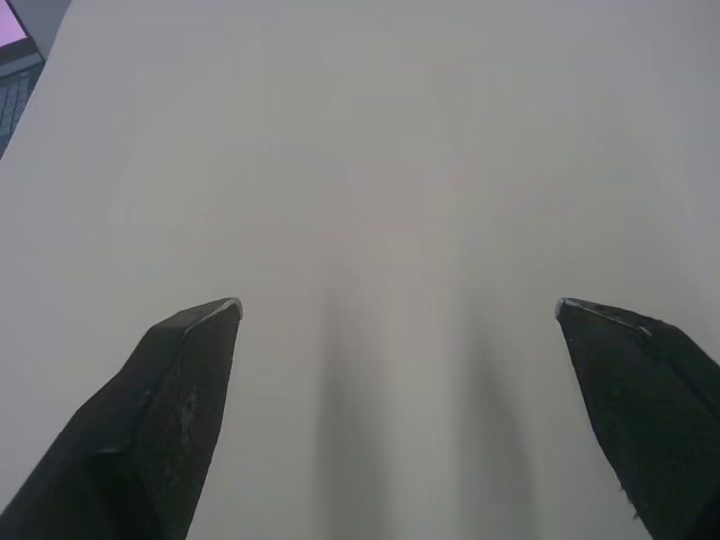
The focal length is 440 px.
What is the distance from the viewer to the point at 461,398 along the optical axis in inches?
5.10

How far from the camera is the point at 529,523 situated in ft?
0.364

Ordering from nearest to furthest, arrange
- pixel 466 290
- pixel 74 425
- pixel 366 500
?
pixel 74 425
pixel 366 500
pixel 466 290

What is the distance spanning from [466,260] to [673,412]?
0.289 ft

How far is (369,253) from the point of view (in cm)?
15.8

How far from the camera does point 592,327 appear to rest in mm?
87

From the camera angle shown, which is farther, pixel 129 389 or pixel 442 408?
pixel 442 408

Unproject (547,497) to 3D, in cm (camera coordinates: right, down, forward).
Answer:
(4.7, 5.8, 11.2)

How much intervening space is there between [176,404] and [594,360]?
7.5cm

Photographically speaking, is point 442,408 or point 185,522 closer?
point 185,522

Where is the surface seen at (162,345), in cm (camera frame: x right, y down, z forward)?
(-3.2, 1.2, 7.0)

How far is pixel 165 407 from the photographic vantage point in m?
0.063

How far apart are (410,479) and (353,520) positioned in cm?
1.9

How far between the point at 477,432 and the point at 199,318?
0.085 m

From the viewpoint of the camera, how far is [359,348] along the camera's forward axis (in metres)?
0.143

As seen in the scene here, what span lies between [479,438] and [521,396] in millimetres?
17

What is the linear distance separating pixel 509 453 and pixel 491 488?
0.034 feet

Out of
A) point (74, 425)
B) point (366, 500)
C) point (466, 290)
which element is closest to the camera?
point (74, 425)

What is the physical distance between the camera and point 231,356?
0.094 meters

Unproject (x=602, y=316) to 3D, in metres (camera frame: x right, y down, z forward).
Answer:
(0.045, 0.009, 0.083)

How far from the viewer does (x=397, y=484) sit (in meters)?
0.123

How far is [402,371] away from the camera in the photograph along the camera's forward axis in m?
0.137

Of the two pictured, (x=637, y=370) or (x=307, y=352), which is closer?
(x=637, y=370)
